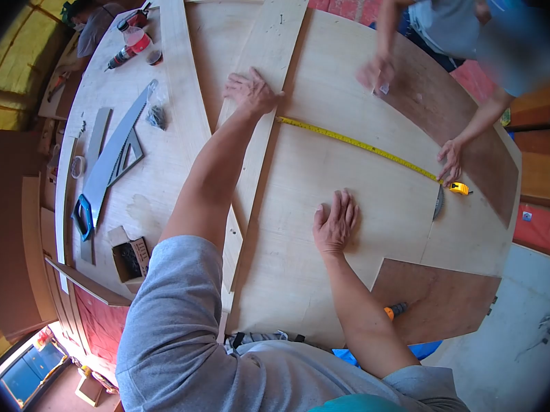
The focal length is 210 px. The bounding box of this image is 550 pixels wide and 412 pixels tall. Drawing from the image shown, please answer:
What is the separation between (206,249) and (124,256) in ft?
1.73

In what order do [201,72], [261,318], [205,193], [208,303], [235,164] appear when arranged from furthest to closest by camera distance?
[261,318], [201,72], [235,164], [205,193], [208,303]

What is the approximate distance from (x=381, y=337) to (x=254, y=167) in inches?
19.24

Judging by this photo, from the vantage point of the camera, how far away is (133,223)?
1.908 feet

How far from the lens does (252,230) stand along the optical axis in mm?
591

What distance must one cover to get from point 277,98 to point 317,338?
0.78 meters

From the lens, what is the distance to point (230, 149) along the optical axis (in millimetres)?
358

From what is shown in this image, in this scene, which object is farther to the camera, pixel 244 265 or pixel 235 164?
pixel 244 265

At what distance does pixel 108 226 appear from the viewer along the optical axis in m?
0.57

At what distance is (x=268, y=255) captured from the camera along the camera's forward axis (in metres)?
0.60

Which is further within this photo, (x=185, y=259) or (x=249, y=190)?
(x=249, y=190)

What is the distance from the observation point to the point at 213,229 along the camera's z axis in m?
0.26

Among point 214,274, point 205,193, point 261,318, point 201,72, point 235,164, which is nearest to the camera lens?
point 214,274

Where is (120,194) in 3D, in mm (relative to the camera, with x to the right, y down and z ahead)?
(-511, -43, 567)

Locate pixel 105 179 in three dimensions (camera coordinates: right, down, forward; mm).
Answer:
(-576, -95, 547)

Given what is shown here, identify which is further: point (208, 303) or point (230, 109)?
point (230, 109)

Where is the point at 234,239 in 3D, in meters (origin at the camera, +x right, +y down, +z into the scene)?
(-0.108, 0.089, 0.554)

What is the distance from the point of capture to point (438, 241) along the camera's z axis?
61.6 cm

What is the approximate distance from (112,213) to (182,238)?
56.8 cm

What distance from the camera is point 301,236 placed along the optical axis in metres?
0.60

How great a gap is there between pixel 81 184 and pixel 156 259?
2.281 feet

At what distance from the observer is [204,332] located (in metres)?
0.18

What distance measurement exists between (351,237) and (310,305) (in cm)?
25.6
